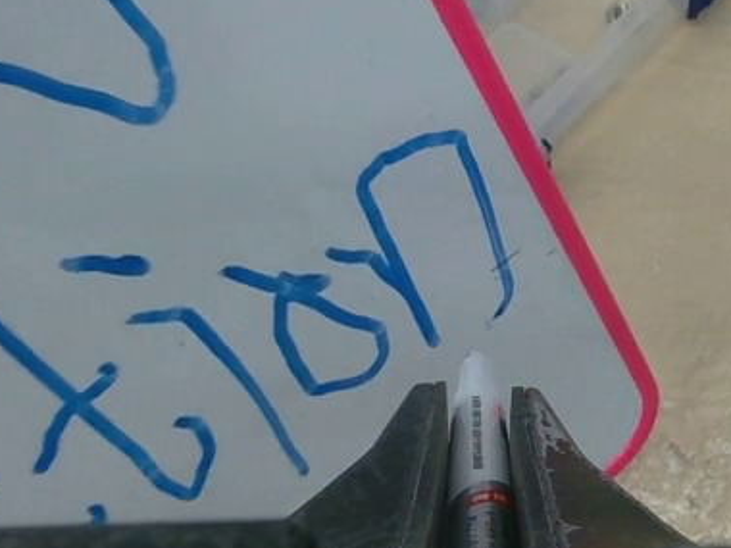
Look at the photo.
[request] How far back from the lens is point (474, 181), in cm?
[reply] 18.2 cm
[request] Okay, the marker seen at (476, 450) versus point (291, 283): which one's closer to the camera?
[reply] the marker seen at (476, 450)
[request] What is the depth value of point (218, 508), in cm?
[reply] 20.0 cm
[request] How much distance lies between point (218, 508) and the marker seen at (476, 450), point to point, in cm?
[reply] 10.3 cm
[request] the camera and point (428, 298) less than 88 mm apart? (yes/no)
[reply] no
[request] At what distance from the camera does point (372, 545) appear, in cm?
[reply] 7.7 cm
